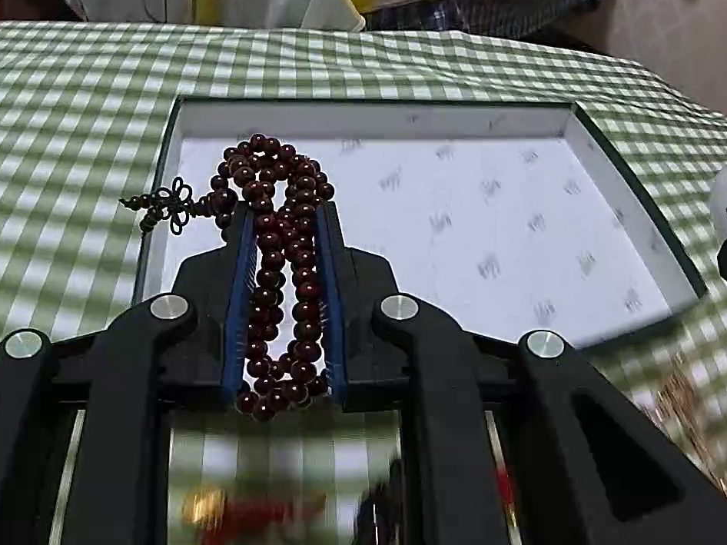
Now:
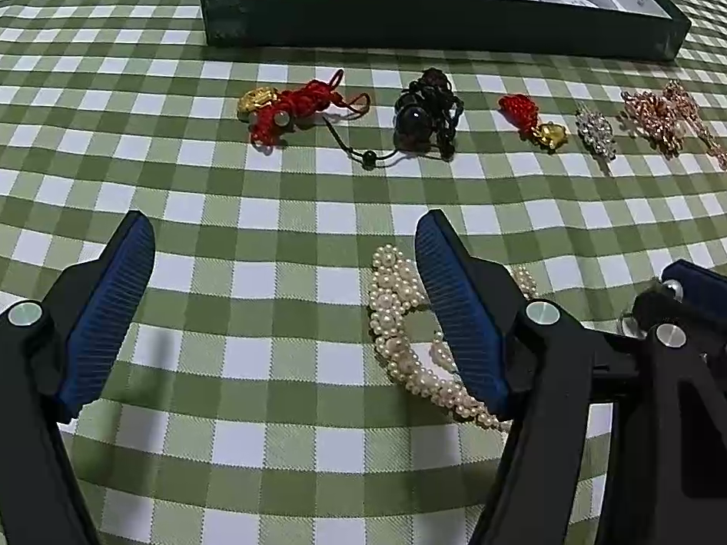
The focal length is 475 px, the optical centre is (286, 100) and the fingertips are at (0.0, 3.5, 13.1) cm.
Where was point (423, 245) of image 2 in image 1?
out of view
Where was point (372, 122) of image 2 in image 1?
[330, 523]
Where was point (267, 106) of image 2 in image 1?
[215, 528]
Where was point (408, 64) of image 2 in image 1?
[378, 429]
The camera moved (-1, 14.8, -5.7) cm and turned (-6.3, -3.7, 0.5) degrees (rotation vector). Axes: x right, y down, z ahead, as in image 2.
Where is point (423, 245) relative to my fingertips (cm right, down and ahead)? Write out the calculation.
In image 1: out of view, so can't triangulate
Depth ≈ 11.1 cm
Right of the camera ≈ 3.4 cm
Down from the camera ≈ 3.6 cm
Offset = (right, down, depth) - fingertips = (3.4, 3.6, 11.1) - (0.0, 3.5, 13.1) = (3.4, 0.1, -2.0) cm
Between the fingers? maybe
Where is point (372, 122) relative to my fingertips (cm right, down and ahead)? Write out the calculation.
In image 1: (330, 523)
Lens distortion: too large to triangulate
Depth ≈ 20.9 cm
Right of the camera = (x - centre x) * depth / focal length = (372 - 286) * 20.9 / 475 = 3.8 cm
Down from the camera = (y - centre y) * depth / focal length = (122 - 100) * 20.9 / 475 = 1.0 cm
Offset = (right, down, depth) - fingertips = (3.8, 1.0, 20.9) - (0.0, 3.5, 13.1) = (3.8, -2.5, 7.8) cm
Between the fingers? no
